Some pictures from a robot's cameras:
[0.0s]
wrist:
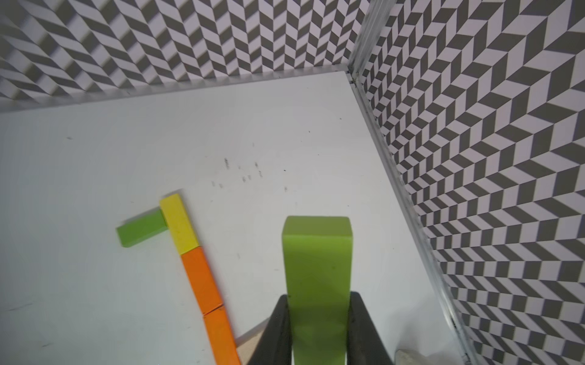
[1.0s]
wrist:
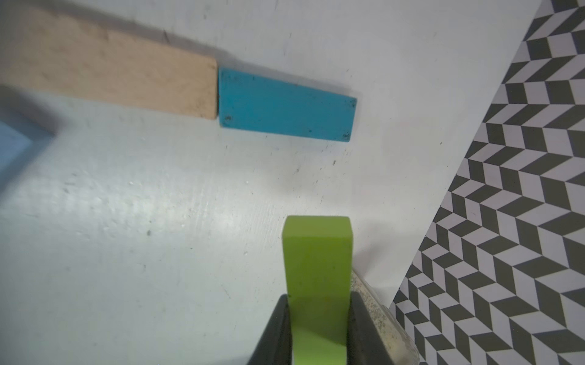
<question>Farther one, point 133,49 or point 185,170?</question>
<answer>point 185,170</answer>
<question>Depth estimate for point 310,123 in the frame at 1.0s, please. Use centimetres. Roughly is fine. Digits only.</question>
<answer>14</answer>
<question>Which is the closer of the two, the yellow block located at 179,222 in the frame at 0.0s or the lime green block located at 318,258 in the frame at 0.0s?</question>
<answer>lime green block</answer>
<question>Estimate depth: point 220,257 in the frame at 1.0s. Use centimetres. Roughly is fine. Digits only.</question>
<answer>16</answer>
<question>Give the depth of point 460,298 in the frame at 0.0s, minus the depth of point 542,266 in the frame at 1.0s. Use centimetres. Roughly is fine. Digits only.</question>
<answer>17</answer>
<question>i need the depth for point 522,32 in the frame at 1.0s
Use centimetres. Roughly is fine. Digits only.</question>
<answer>22</answer>
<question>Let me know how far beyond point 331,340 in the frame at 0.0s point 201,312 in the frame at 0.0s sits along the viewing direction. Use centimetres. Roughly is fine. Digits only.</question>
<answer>21</answer>
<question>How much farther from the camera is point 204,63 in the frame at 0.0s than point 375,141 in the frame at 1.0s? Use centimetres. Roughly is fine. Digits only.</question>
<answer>21</answer>
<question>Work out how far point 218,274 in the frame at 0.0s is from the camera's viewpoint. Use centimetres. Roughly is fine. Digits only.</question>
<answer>32</answer>
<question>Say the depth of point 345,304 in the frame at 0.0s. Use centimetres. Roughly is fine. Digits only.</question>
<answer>8</answer>
